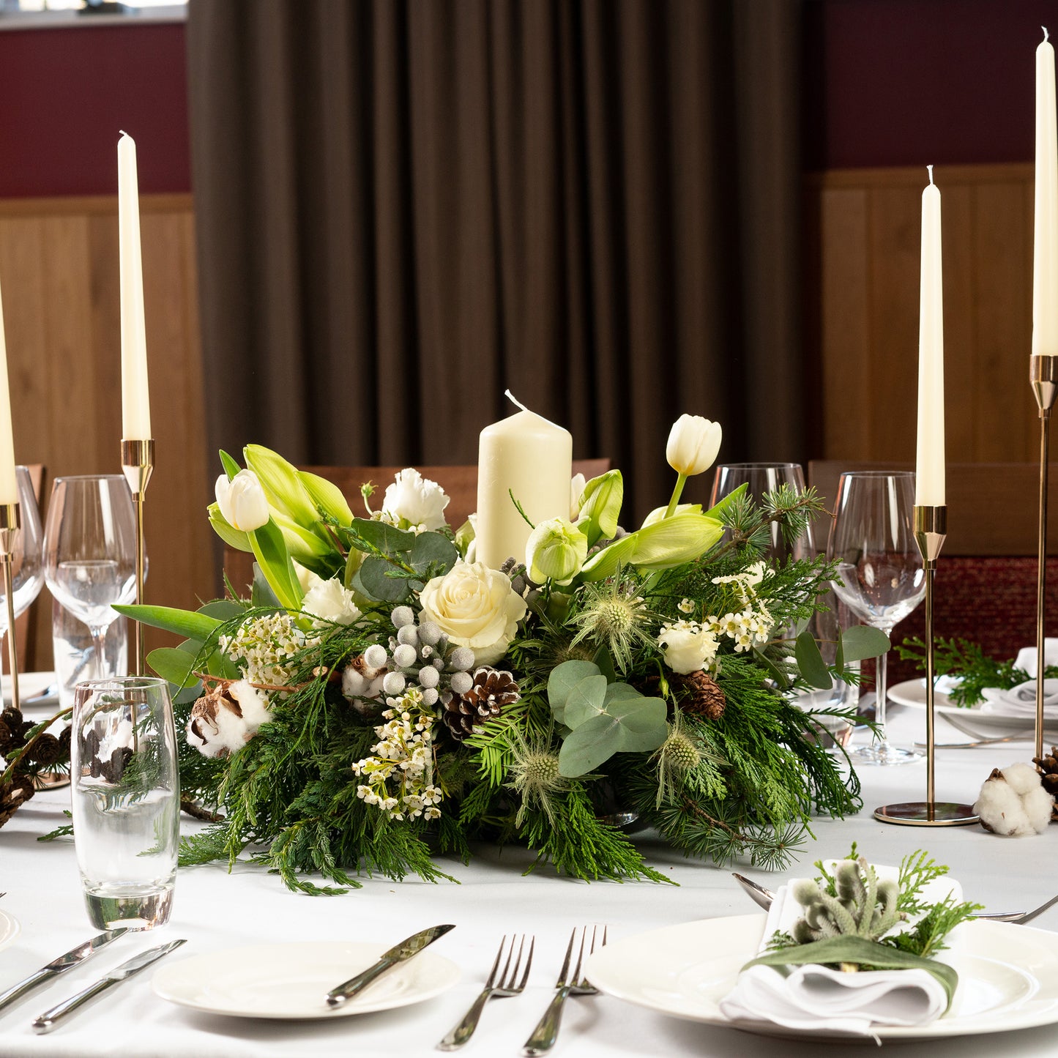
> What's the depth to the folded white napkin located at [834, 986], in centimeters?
About 107.5 cm
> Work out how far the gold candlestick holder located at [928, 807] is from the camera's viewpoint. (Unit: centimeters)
About 149.1 cm
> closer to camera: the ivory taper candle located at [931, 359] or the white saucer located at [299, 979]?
The white saucer
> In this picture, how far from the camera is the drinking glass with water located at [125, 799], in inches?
About 49.2 in
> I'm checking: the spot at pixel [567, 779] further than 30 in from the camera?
Yes
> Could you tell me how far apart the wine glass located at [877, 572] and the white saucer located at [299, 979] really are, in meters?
About 0.671 m
